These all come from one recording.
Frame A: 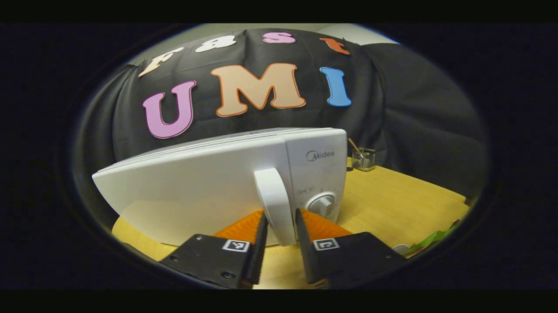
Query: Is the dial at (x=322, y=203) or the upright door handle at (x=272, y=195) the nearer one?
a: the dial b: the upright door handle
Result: b
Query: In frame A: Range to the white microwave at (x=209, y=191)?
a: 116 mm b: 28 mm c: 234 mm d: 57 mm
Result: a
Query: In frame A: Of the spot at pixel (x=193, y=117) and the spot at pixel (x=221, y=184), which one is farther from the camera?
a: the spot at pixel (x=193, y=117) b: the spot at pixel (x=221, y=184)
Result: a
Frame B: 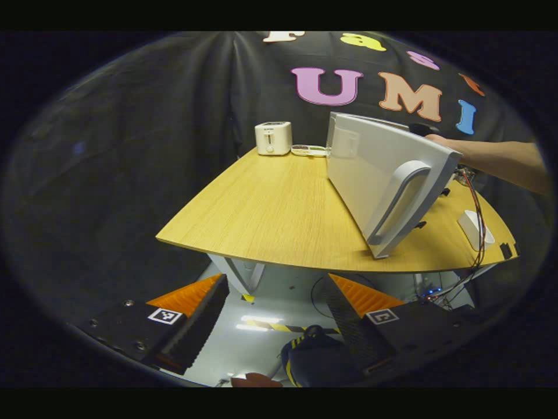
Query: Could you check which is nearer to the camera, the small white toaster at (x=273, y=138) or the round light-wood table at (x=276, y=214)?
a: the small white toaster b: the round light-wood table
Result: b
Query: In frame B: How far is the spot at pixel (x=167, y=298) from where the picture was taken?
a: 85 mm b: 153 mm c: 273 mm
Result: a
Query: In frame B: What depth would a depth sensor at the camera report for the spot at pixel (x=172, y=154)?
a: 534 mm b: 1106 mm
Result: a
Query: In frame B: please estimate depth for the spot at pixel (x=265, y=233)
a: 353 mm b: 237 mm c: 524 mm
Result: a
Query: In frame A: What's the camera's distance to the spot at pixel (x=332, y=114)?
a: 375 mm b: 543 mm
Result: b
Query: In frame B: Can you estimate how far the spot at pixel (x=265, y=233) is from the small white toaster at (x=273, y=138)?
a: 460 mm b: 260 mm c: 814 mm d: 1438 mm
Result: a
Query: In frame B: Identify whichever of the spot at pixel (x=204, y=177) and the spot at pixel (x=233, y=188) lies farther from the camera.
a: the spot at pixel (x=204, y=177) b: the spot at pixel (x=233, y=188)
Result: a
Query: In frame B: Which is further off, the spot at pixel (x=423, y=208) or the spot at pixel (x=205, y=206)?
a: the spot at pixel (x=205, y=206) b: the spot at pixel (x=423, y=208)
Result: a
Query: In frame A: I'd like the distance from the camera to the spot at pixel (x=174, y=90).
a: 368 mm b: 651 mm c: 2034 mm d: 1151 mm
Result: a
